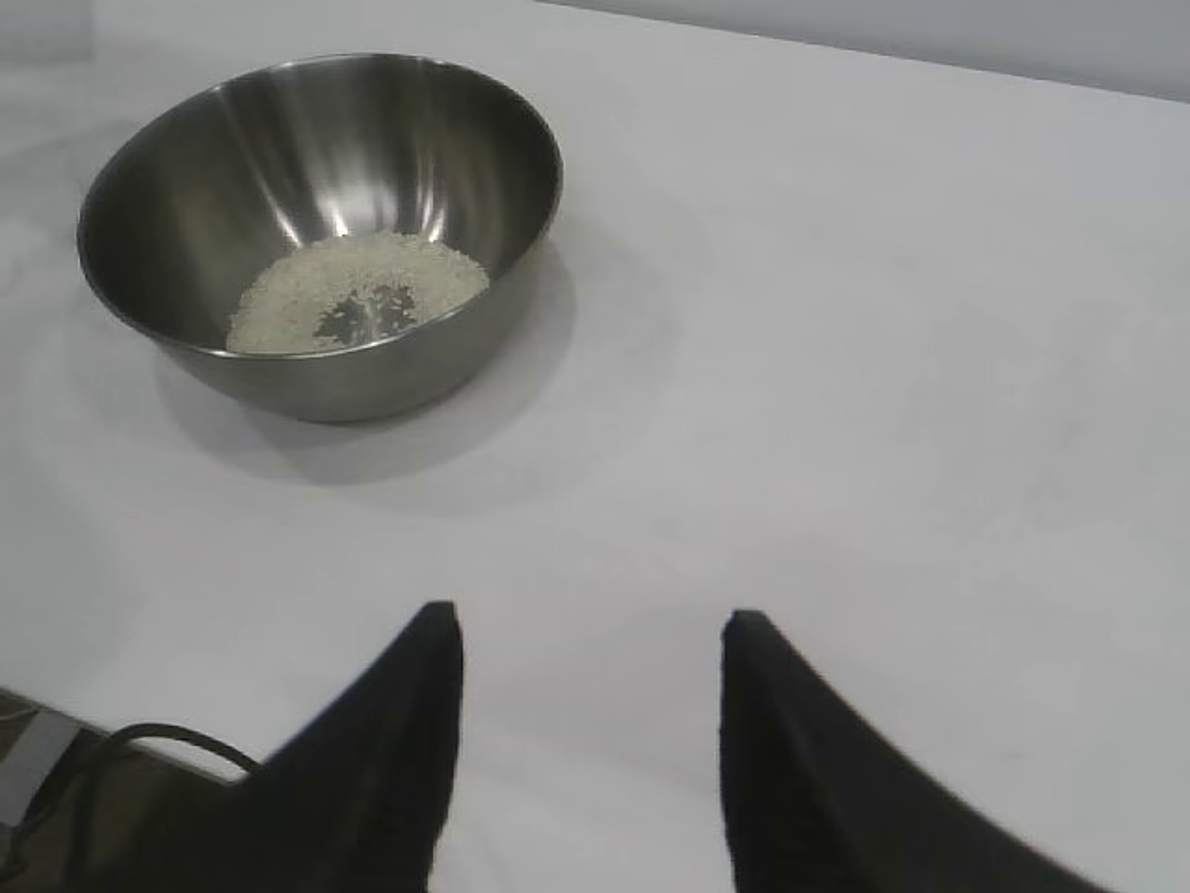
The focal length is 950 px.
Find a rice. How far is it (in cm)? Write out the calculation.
Location: (356, 296)
Endpoints: (230, 314), (480, 264)
Size in pixels = √((480 − 230)² + (314 − 264)²) = 255 px
Physical size ≈ 9.5 cm
Depth = focal length × physical size ÷ size in pixels = 950 × 9.5 ÷ 255 = 35.4 cm
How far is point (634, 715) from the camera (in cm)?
26.4
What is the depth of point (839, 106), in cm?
45.2
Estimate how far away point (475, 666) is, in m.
0.27
